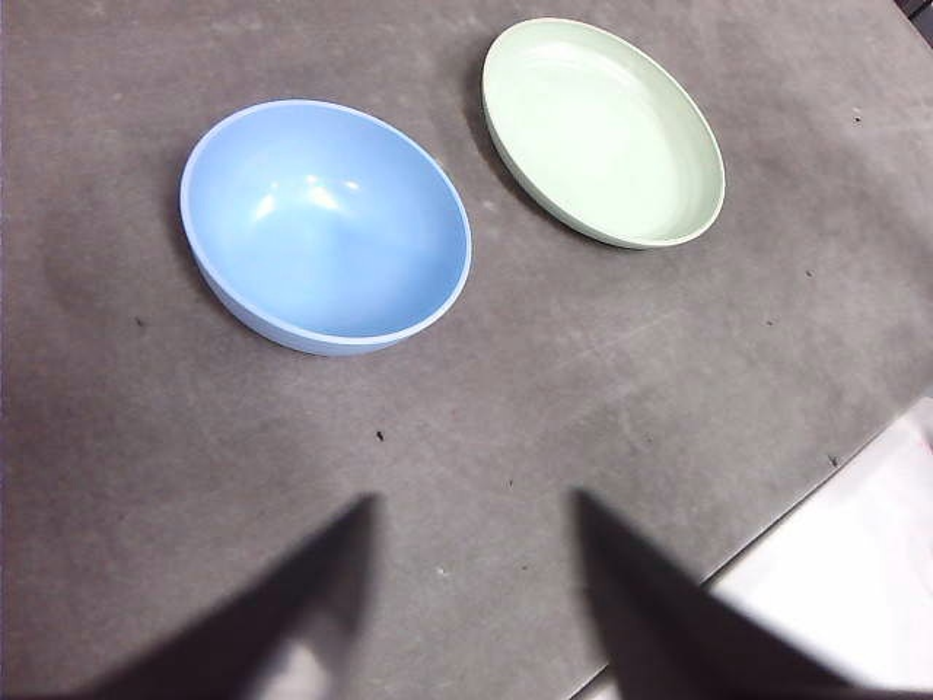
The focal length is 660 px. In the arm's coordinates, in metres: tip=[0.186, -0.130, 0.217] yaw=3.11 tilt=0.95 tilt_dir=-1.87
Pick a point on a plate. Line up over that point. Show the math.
Plate: pixel (602, 129)
Where the gripper would land: (317, 647)
Error right in the image: about 0.166 m
Error up in the image: about 0.367 m
Image right, in the arm's axes = (cos(yaw), sin(yaw)) = (cos(3.11), sin(3.11)) = (-1.000, 0.032)
Image up, in the arm's axes = (-sin(yaw), cos(yaw)) = (-0.032, -1.000)
Move = error right * image right + error up * image up = 0.166 * (-1.000, 0.032) + 0.367 * (-0.032, -1.000) = (-0.178, -0.362) m
New position = tip + move = (0.186, -0.130) + (-0.178, -0.362) = (0.008, -0.492) m
Distance to move = sqrt((-0.178)^2 + (-0.362)^2) = 0.403 m
Lined up already (within 0.02 m)? 0.403 >= 0.02, so no
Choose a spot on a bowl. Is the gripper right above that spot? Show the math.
Bowl: pixel (327, 223)
Where the gripper would land: (317, 647)
Error right in the image: about -0.025 m
Error up in the image: about 0.208 m
Image right, in the arm's axes = (cos(yaw), sin(yaw)) = (cos(3.11), sin(3.11)) = (-1.000, 0.032)
Image up, in the arm's axes = (-sin(yaw), cos(yaw)) = (-0.032, -1.000)
Move = error right * image right + error up * image up = -0.025 * (-1.000, 0.032) + 0.208 * (-0.032, -1.000) = (0.018, -0.209) m
New position = tip + move = (0.186, -0.130) + (0.018, -0.209) = (0.204, -0.339) m
Distance to move = sqrt(0.018^2 + (-0.209)^2) = 0.210 m
Lined up (within 0.02 m)? 0.210 >= 0.02, so no
